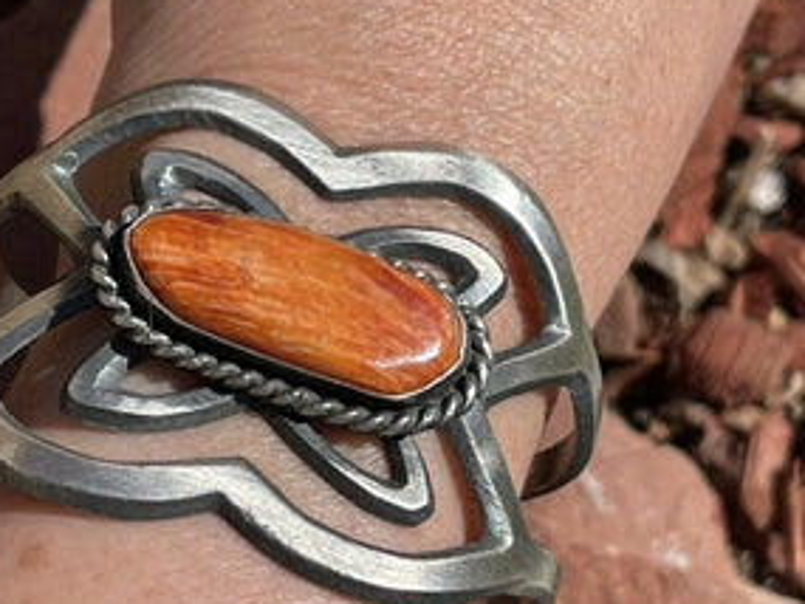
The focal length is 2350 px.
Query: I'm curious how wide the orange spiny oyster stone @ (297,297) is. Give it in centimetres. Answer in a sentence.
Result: A gripper closing on the orange spiny oyster stone @ (297,297) needs an opening of about 1.2 centimetres.
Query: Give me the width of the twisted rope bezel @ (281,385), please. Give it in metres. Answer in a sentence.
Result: In reality, the twisted rope bezel @ (281,385) is 0.017 metres wide.
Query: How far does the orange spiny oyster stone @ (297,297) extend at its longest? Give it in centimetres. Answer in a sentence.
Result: Taking its longest dimension, the orange spiny oyster stone @ (297,297) measures about 3.3 centimetres.
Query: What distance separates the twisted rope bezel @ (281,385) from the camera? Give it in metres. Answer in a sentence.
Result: Measured from the camera, the twisted rope bezel @ (281,385) is 0.219 metres away.
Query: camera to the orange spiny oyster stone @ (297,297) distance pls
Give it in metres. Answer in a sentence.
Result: Looking through the camera, the orange spiny oyster stone @ (297,297) is about 0.217 metres away.
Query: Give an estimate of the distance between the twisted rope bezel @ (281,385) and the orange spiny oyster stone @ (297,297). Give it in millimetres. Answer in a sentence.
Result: The distance from the twisted rope bezel @ (281,385) to the orange spiny oyster stone @ (297,297) is 8 millimetres.
